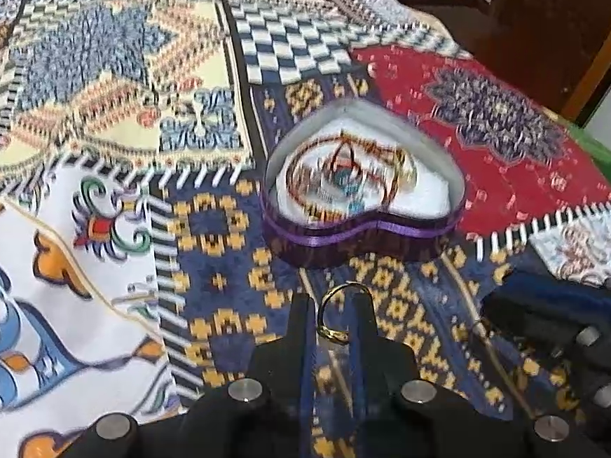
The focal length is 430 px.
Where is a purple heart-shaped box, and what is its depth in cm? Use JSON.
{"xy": [389, 232], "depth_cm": 19.6}
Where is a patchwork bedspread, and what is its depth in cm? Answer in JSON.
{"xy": [47, 251], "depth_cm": 15.2}
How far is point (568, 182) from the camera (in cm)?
26.5
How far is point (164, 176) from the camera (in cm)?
22.2
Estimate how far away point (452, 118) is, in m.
0.29
